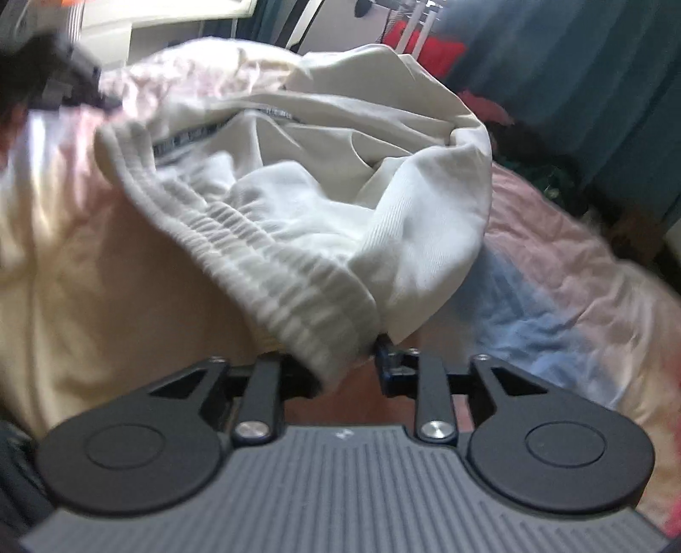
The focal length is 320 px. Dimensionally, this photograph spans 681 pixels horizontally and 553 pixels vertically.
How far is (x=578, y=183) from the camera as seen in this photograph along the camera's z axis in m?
1.06

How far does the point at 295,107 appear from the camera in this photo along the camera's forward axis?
0.33 metres

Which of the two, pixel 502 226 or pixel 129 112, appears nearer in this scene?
pixel 129 112

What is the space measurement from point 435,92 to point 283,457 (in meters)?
0.56

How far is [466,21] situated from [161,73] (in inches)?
53.93

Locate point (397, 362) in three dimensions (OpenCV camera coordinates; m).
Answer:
(0.017, 0.031, 0.098)

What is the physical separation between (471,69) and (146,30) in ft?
5.62

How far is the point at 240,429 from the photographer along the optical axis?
58mm

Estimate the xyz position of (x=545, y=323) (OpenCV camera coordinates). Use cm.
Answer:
(26.3, 7.6, 35.4)

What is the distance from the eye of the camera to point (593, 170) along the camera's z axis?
1.21m

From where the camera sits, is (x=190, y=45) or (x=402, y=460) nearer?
(x=402, y=460)

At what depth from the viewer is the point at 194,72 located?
0.42m

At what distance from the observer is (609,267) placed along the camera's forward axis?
0.49 metres

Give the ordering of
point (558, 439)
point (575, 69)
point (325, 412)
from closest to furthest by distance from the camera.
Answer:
point (558, 439) → point (325, 412) → point (575, 69)

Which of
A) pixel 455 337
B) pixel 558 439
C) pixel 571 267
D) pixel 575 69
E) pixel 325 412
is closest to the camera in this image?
pixel 558 439

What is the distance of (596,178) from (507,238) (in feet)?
4.50

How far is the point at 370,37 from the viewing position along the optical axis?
4.421ft

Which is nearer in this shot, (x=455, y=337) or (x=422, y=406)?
(x=422, y=406)

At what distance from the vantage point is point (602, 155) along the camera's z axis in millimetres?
1137

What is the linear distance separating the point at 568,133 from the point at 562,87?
23.7 centimetres

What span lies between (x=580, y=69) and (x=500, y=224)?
131.6cm

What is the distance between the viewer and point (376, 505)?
3.9cm

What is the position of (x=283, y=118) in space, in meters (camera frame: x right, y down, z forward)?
(-0.067, -0.158, 0.310)
